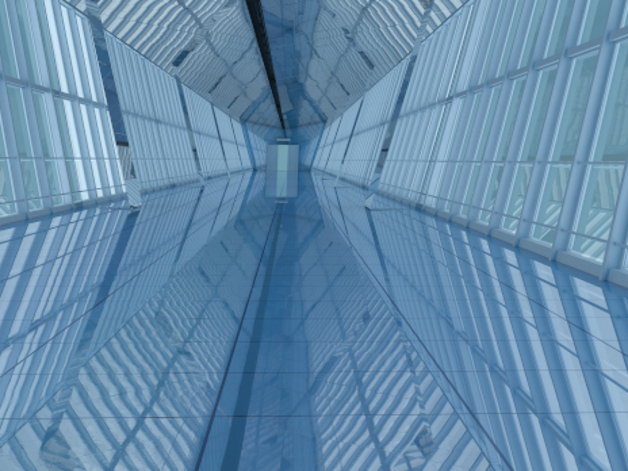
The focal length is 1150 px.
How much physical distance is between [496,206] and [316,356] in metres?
10.2

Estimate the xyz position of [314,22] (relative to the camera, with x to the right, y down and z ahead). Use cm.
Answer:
(-5, -431, 2509)

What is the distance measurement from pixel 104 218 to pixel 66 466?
53.9 ft

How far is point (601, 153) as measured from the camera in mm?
24702

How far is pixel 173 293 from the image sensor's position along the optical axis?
370 inches

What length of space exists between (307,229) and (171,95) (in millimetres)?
26898

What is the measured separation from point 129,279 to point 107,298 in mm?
1359

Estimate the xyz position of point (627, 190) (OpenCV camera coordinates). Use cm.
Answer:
(269, -34, 1035)

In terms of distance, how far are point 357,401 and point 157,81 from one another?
1540 inches

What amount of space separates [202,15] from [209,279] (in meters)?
14.6

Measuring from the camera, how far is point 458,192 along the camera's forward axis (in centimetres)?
2033

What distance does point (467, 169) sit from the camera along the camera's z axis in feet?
66.7

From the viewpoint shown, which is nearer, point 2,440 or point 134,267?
point 2,440

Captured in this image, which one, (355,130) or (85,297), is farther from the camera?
(355,130)

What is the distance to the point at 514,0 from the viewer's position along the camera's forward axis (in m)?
20.2

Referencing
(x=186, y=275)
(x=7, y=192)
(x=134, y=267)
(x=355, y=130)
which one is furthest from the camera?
(x=355, y=130)

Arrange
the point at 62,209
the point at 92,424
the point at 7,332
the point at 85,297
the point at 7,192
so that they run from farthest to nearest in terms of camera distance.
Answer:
the point at 7,192
the point at 62,209
the point at 85,297
the point at 7,332
the point at 92,424

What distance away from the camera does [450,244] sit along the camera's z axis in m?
14.7

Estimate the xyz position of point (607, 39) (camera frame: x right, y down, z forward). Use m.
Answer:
(3.10, -1.91, 12.27)

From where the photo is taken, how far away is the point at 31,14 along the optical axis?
78.6 ft

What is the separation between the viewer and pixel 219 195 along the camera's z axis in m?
33.5

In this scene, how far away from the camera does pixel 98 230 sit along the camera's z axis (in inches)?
674

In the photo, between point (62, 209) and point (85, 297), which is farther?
point (62, 209)
